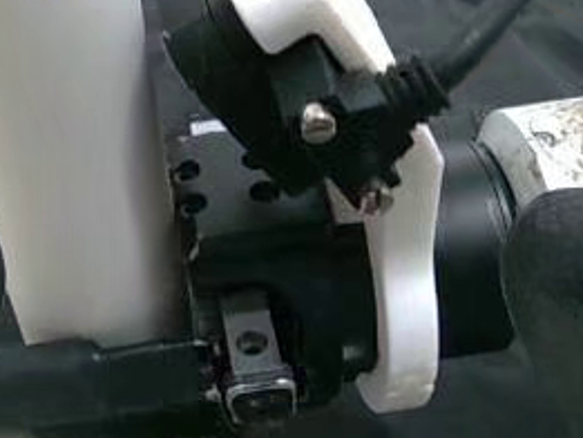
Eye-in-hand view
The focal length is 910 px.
Prompt: What's the range from the camera to pixel x=396, y=267?
Response: 17.5 cm from the camera.

Prompt: What's the range from the camera to pixel x=175, y=146?
Response: 19.0 cm from the camera.

Prompt: What's the range from the camera to pixel x=282, y=99?
Response: 15.1 cm from the camera.

Prompt: What's the range from the camera to pixel x=137, y=325?
Response: 18.2 cm from the camera.

